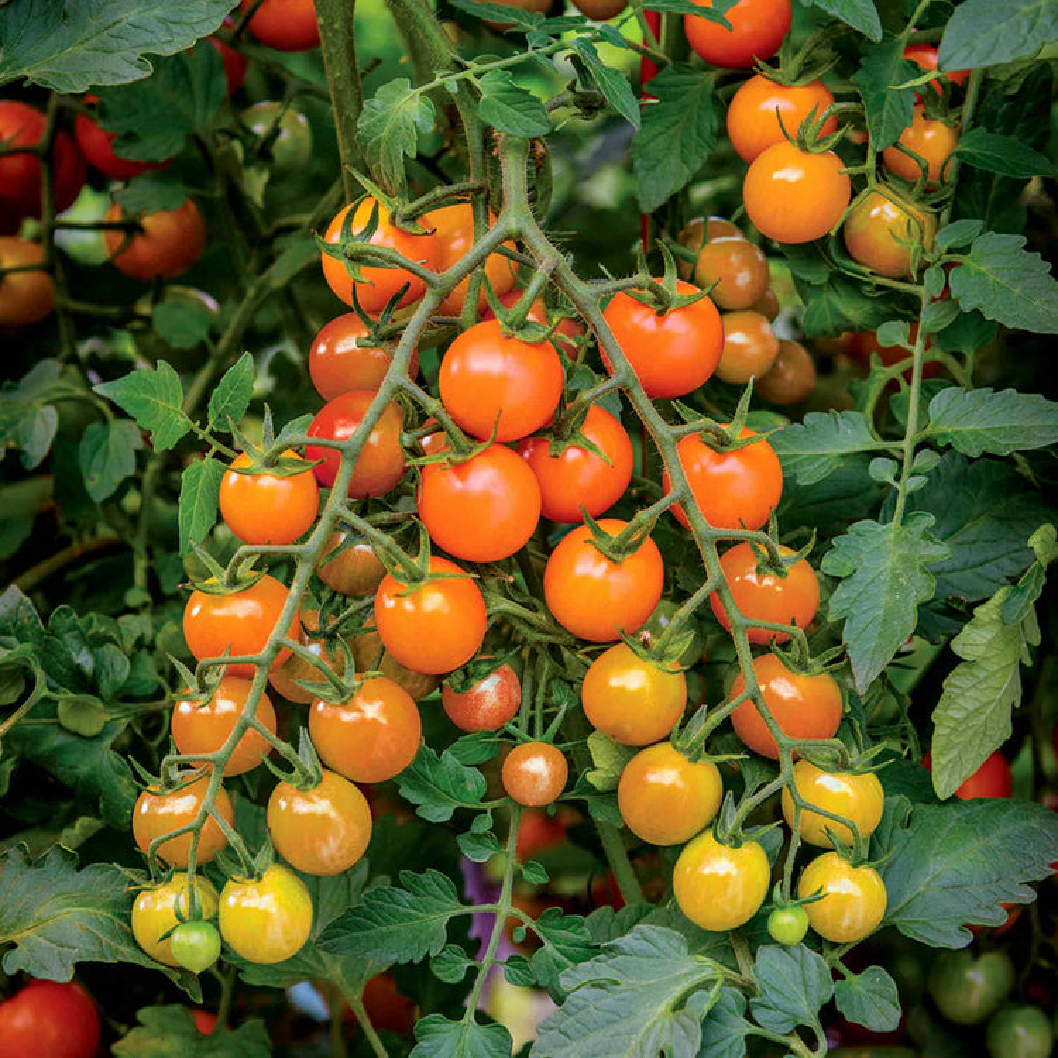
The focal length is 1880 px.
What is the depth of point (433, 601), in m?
0.444
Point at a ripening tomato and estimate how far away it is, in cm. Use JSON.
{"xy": [500, 382], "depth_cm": 43.8}
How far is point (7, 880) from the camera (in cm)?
51.6
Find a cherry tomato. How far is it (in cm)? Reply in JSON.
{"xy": [601, 584], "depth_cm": 45.7}
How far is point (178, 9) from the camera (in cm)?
51.4
